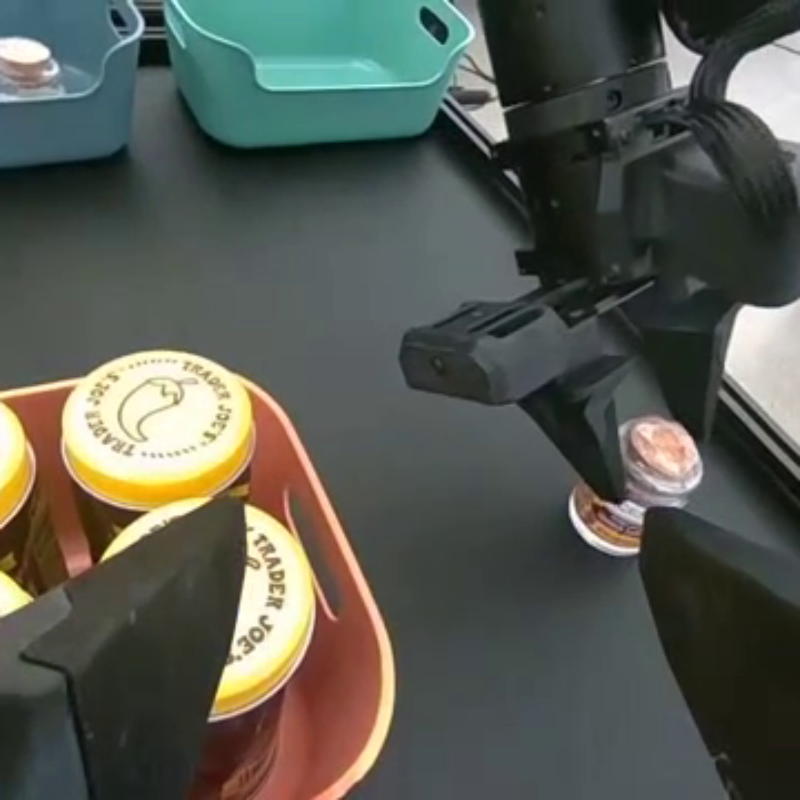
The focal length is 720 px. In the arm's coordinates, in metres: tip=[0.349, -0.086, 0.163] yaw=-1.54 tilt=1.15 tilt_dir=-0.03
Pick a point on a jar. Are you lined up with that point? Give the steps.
Jar: pixel (650, 472)
Spot straight below the gripper: (377, 739)
Offset right in the picture ≈ 0.114 m
Offset up in the picture ≈ 0.121 m
Picture right, in the arm's axes = (cos(yaw), sin(yaw)) = (cos(-1.54), sin(-1.54)) = (0.031, -1.000)
Picture up, in the arm's axes = (-sin(yaw), cos(yaw)) = (1.000, 0.031)
Move = offset right · picture right + offset up · picture up = 0.114 · (0.031, -1.000) + 0.121 · (1.000, 0.031) = (0.125, -0.110) m
Goal = tip + move = (0.349, -0.086) + (0.125, -0.110) = (0.474, -0.196) m
Distance to move = √(0.125² + (-0.110)²) = 0.167 m
Lined up (within 0.02 m)? 0.167 ≥ 0.02, so no
